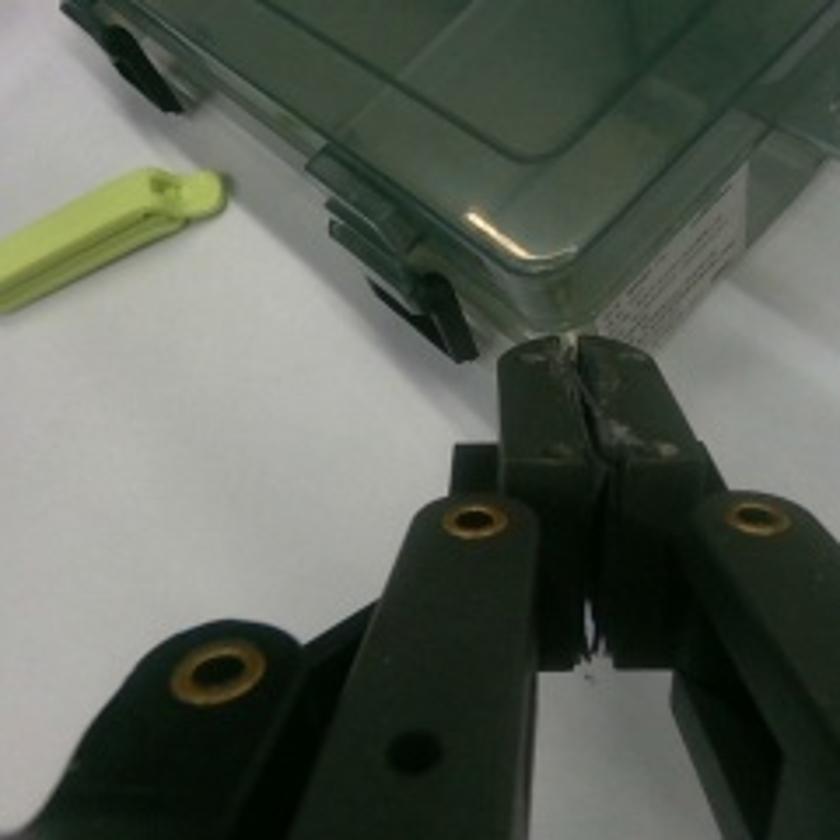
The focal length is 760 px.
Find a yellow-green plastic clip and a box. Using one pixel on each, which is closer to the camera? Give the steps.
Yellow-green plastic clip: at (141, 204), depth ≈ 17.3 cm
Box: at (558, 148), depth ≈ 10.6 cm
Compare the depths: 10.6 < 17.3
Closer: box
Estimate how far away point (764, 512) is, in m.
0.076
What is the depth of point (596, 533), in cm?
8.3
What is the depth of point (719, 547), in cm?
7.1
